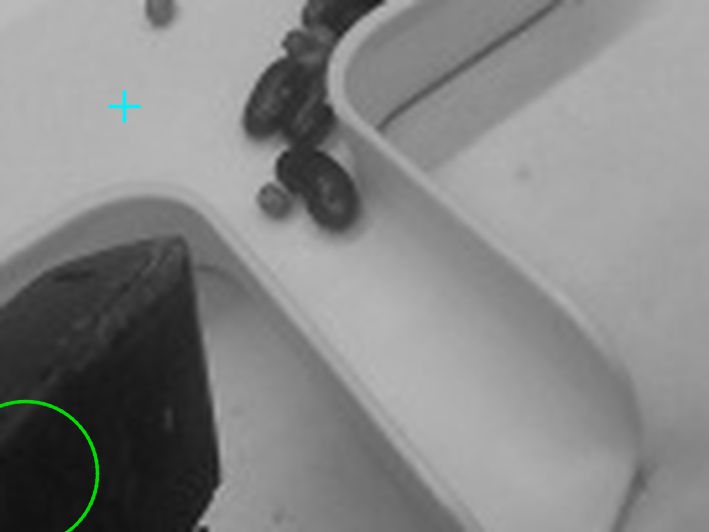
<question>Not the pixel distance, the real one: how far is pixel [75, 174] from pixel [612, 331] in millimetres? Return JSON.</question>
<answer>{"estimate_mm": 94}</answer>
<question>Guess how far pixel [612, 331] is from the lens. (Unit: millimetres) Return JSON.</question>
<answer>{"estimate_mm": 149}</answer>
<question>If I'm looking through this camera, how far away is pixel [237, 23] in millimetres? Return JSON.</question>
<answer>{"estimate_mm": 208}</answer>
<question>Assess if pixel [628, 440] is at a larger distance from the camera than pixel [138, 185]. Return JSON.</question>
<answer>{"estimate": false}</answer>
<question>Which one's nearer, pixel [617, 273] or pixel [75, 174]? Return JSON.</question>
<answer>{"estimate": "pixel [617, 273]"}</answer>
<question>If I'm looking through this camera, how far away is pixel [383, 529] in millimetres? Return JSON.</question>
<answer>{"estimate_mm": 141}</answer>
